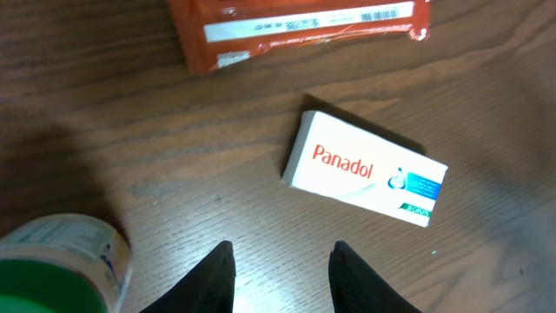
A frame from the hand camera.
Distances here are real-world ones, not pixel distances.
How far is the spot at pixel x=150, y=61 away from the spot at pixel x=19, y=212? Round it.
approximately 11 cm

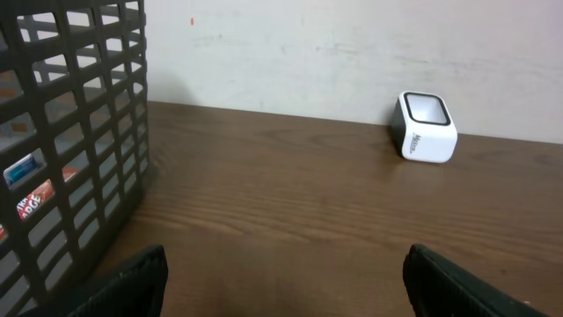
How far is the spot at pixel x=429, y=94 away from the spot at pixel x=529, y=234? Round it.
approximately 28 cm

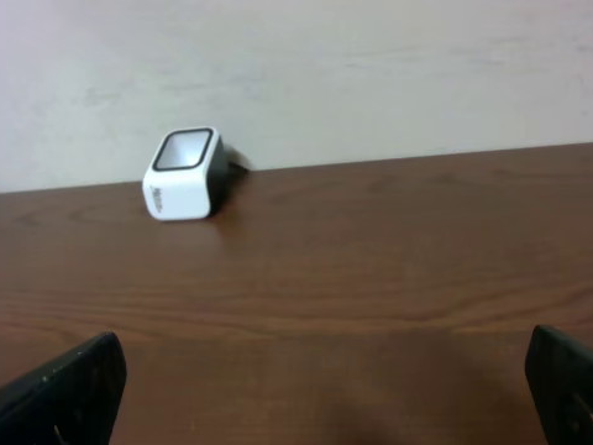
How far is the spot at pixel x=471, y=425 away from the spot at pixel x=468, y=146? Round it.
approximately 42 cm

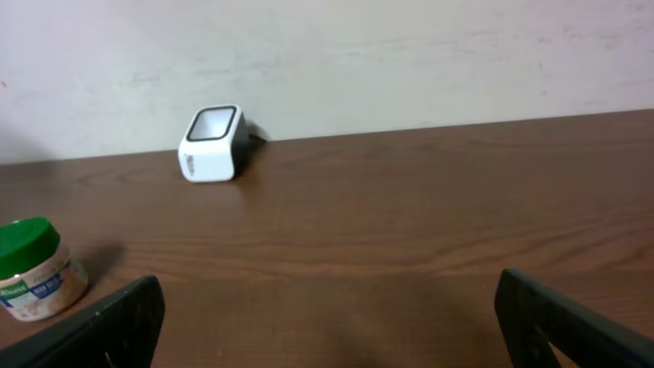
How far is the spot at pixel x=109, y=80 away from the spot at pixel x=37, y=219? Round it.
approximately 37 cm

